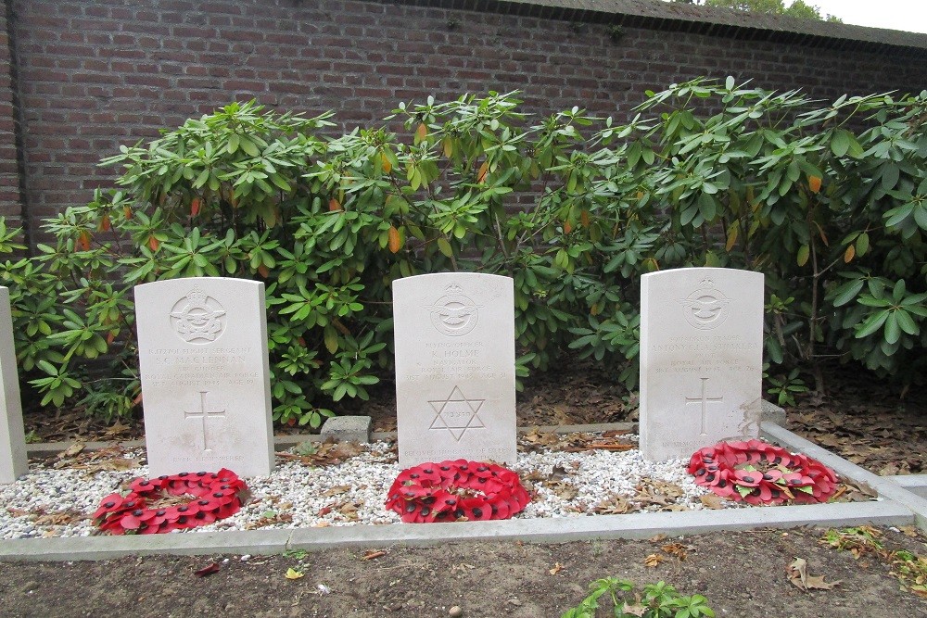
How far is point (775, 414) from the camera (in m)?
3.910
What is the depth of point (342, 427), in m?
3.875
